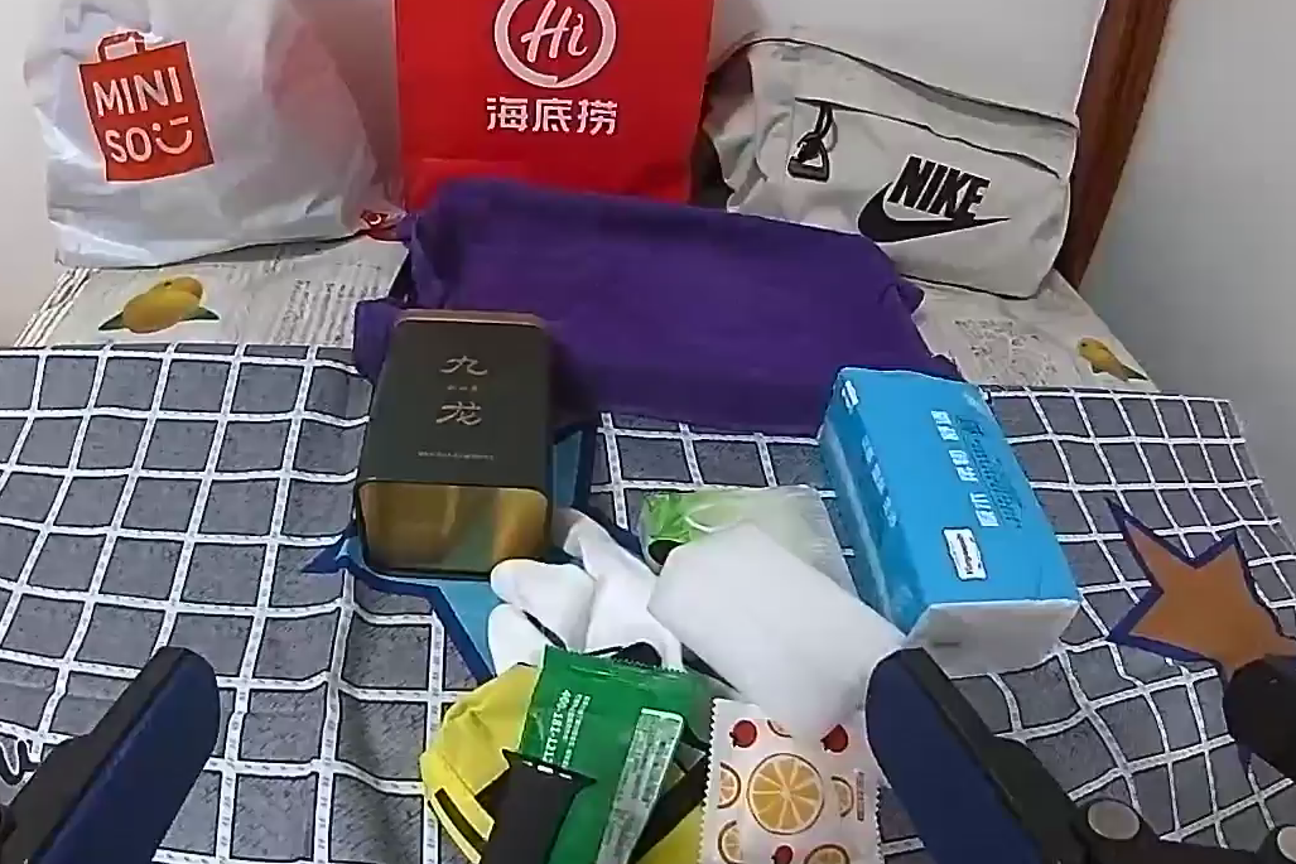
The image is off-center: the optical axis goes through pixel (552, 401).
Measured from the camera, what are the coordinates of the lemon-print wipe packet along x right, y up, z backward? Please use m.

(0.084, -0.124, -0.231)

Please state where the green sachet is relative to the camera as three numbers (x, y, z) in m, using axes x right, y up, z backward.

(0.017, -0.127, -0.232)

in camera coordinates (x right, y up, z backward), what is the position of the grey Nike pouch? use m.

(0.293, 0.203, -0.542)

